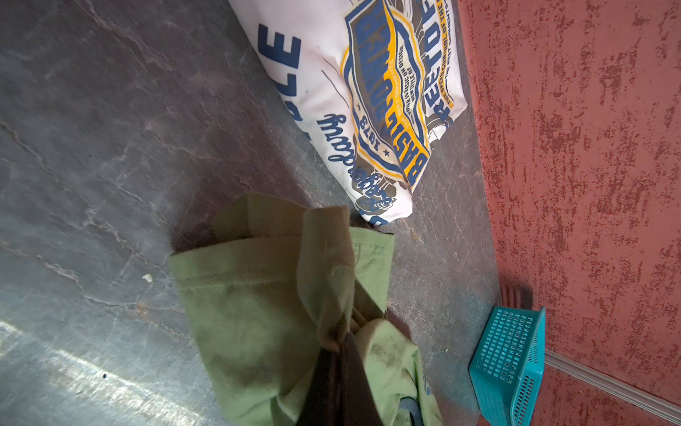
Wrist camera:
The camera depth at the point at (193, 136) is 158 mm.
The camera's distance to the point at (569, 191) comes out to 445 mm.
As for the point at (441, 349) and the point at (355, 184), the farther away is the point at (441, 349).
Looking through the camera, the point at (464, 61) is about 391 mm away.
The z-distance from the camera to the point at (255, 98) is 181 mm.
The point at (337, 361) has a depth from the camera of 78 mm.
